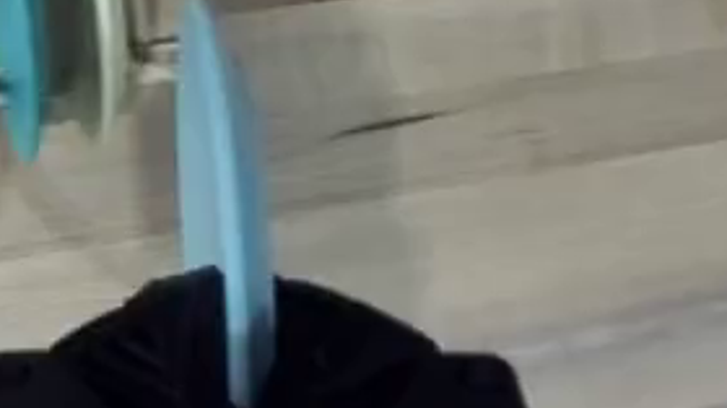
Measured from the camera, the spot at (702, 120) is 486 millimeters away.
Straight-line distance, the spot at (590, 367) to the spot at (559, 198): 90 millimeters.
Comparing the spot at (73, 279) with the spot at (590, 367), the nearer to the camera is the spot at (73, 279).
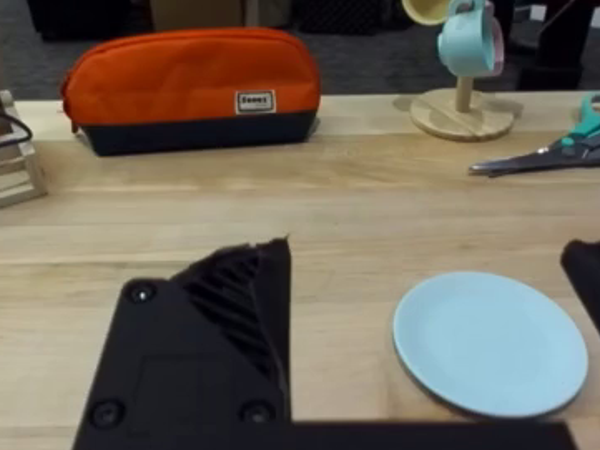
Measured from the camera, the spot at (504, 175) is 534 millimeters away.
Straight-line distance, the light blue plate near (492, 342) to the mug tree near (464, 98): 296 millimeters.
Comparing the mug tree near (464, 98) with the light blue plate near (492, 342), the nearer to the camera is the light blue plate.
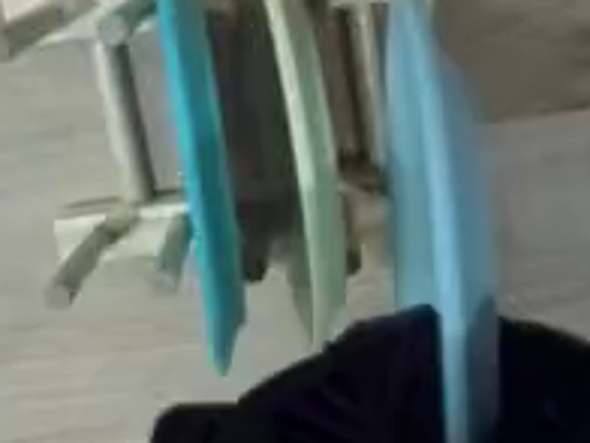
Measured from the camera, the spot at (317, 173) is 239 millimeters away.
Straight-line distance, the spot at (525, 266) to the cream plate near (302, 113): 155 millimeters.
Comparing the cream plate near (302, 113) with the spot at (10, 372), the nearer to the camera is the cream plate near (302, 113).
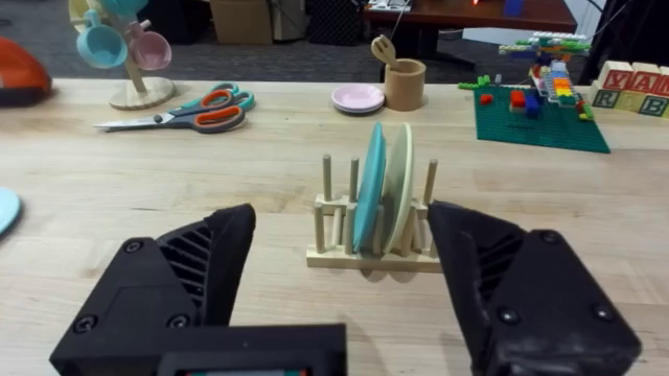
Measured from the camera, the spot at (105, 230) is 390 millimeters away.
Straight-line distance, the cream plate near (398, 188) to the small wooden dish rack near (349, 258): 85 millimeters.
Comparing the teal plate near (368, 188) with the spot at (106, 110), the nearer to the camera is the teal plate near (368, 188).
